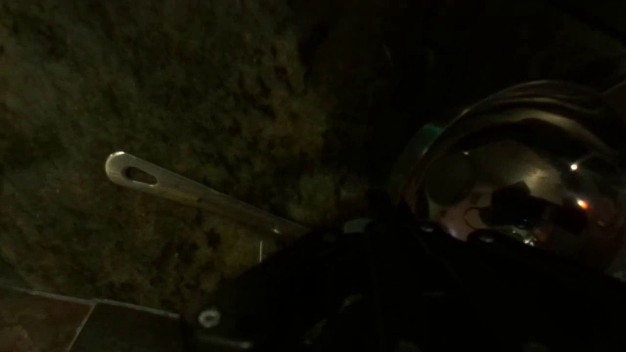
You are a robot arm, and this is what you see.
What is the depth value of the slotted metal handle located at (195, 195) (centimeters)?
~23.4 cm
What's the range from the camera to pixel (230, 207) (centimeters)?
~24.0 cm
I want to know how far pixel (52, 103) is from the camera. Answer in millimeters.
~203 mm
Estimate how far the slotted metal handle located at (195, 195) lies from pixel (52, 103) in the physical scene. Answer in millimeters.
~94 mm
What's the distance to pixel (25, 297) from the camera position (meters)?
~0.249 m
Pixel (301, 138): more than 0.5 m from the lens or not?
no
